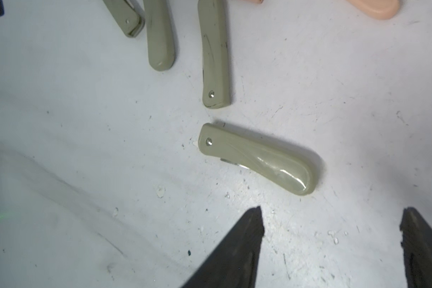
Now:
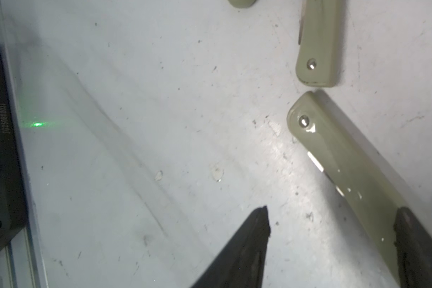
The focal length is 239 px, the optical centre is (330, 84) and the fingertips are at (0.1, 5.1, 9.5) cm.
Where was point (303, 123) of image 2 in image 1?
[209, 143]
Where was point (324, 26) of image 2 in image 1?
[215, 68]
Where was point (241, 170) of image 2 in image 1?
[177, 182]
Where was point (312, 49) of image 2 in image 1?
[210, 85]
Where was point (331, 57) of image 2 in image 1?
[223, 86]
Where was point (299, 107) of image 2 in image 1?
[204, 133]
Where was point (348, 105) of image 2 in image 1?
[240, 114]
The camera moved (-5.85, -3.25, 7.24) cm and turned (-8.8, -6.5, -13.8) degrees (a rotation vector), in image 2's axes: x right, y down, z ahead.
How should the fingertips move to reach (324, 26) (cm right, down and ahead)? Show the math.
Same point in image 1: (215, 68)
Lens distortion: small
With the camera's turn undone = (215, 68) rotated by (8.8, 6.5, 13.8) degrees = (255, 9)
Disparity in x = 255 - 324 = -69 px
Pixels from centre = 255 - 330 = -75 px
Depth = (focal length * move right - pixels from centre * move ahead) / disparity = (239 * (-5.85) - (-75) * 7.24) / (-69) = (-1398.15 - (-543)) / (-69) = -855.15 / (-69) = 12.4 cm
Right of the camera ~ -0.4 cm
Down from the camera ~ -2.8 cm
Offset = (right, down, depth) - fingertips = (-0.4, -2.8, 12.4) - (0.1, 5.1, 9.5) = (-0.5, -7.9, 2.9) cm
Between the fingers? no
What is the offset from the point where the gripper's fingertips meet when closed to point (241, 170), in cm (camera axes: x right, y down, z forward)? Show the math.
Same point in image 1: (177, 182)
Lens distortion: small
With the camera's turn undone = (177, 182) rotated by (8.8, 6.5, 13.8) degrees = (205, 105)
Disparity in y = 105 - 170 = -65 px
Pixels from centre = 105 - 84 = 21 px
Depth = (focal length * move down - pixels from centre * move ahead) / disparity = (239 * (-3.25) - 21 * 7.24) / (-65) = (-776.75 - 152.04) / (-65) = -928.79 / (-65) = 14.3 cm
Right of the camera ~ -5.3 cm
Down from the camera ~ 4.8 cm
Offset = (right, down, depth) - fingertips = (-5.3, 4.8, 14.3) - (0.1, 5.1, 9.5) = (-5.4, -0.3, 4.8) cm
Between the fingers? no
